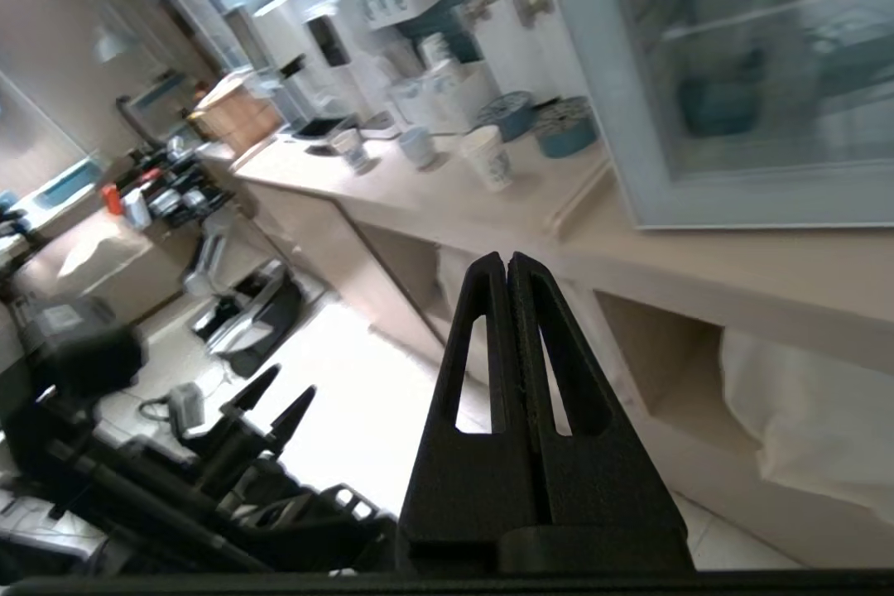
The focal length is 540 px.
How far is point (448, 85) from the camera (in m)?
1.192
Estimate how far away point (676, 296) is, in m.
0.710
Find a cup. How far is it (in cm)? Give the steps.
Position in the image: (486, 156)
Edge pixels: (475, 130), (494, 191)
Apparent span = √((494 − 475)² + (191 − 130)²) = 64 px
True span ≈ 11.5 cm
Depth = focal length × true span ÷ apparent span = 540 × 11.5 ÷ 64 = 97.0 cm
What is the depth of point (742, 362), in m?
0.881
